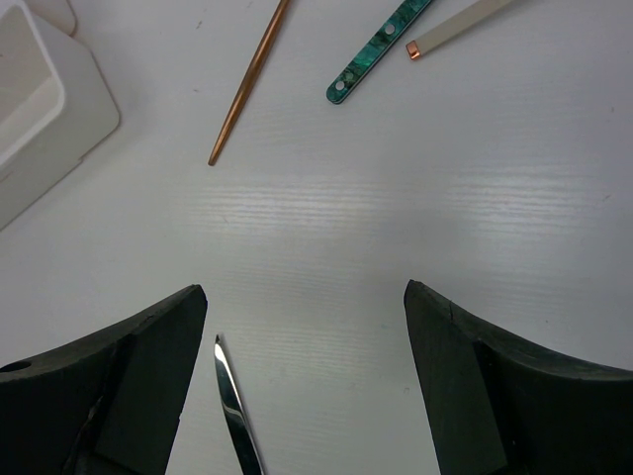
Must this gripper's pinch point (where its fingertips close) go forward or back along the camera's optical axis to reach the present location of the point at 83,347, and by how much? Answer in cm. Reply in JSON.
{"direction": "back", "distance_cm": 6.3}

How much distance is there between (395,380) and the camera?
0.26m

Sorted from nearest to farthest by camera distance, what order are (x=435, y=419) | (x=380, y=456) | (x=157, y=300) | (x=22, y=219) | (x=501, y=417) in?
(x=501, y=417), (x=435, y=419), (x=380, y=456), (x=157, y=300), (x=22, y=219)

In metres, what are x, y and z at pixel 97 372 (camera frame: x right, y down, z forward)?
(-0.044, 0.026, 0.077)

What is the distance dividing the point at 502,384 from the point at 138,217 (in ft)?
1.04

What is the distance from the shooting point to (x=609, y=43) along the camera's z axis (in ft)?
0.71

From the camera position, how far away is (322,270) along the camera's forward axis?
0.901 ft

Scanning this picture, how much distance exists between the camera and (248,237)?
0.958ft

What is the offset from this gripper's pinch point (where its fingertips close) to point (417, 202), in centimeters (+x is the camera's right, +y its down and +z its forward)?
(6.9, -4.4, 10.3)

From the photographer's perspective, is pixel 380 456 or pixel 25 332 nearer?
pixel 380 456

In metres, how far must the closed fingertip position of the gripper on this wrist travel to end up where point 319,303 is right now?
0.13

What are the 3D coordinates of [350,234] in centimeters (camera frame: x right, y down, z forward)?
(2.2, -0.4, 26.7)

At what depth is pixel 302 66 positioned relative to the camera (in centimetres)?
27.3

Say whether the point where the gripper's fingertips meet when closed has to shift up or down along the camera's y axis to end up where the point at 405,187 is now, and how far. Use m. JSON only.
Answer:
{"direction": "up", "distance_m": 0.054}

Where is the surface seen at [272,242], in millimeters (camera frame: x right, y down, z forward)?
(-33, 2, 286)

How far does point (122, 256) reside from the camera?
1.088ft

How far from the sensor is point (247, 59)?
0.29m

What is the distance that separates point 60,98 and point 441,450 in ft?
1.00

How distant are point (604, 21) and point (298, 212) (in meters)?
0.21

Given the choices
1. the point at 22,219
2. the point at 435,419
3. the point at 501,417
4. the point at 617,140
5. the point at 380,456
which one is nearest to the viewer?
the point at 501,417

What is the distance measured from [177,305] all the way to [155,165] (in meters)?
0.23

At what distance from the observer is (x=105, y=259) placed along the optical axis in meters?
0.34

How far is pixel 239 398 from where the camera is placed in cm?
30.0

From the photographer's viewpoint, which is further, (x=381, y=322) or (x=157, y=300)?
(x=157, y=300)

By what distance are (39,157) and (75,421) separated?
12.24 inches

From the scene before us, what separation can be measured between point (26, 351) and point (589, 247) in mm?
478
